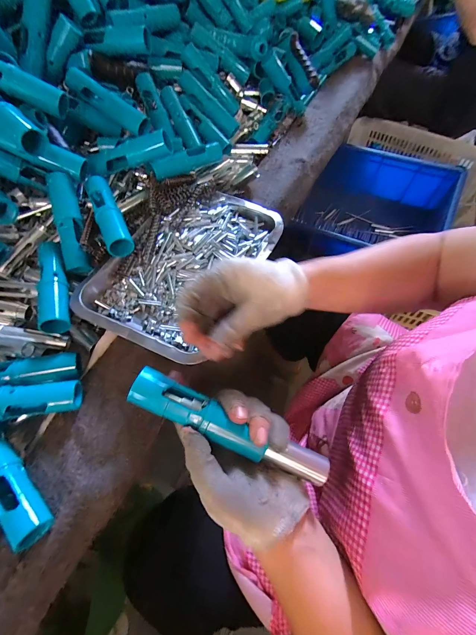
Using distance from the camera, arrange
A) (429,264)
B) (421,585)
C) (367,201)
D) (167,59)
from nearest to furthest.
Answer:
1. (421,585)
2. (429,264)
3. (167,59)
4. (367,201)

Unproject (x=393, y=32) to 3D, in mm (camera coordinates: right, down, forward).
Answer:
(442, -812, 799)

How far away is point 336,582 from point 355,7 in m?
1.042

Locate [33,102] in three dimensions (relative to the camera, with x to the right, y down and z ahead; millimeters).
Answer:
(-245, -257, 336)

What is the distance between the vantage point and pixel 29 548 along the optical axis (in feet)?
0.753

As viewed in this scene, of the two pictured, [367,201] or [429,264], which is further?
[367,201]

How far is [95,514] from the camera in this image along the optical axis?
263 millimetres

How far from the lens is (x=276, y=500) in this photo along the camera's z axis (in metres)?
0.212

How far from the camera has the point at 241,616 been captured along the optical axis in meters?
0.361

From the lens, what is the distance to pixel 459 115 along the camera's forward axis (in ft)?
3.567

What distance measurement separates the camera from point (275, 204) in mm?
458

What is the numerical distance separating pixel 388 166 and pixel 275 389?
737mm

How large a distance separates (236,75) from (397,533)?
732 millimetres

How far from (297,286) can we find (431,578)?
20.4cm

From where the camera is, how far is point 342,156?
73.6 cm

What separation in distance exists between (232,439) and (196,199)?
33.0cm

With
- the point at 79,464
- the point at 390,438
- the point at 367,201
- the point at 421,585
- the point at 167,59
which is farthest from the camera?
the point at 367,201

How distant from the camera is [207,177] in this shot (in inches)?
17.72

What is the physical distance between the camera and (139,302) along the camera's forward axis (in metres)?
0.342

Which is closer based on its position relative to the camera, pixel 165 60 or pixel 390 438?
pixel 390 438

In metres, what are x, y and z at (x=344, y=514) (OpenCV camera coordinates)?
(0.091, 0.167, 0.238)

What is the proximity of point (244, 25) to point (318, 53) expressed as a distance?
7.61 inches
